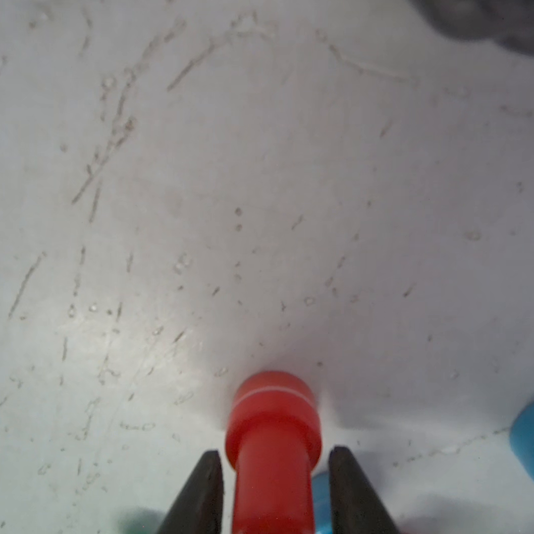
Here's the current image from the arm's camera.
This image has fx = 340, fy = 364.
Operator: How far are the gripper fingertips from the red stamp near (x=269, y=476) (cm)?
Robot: approximately 2.3 cm
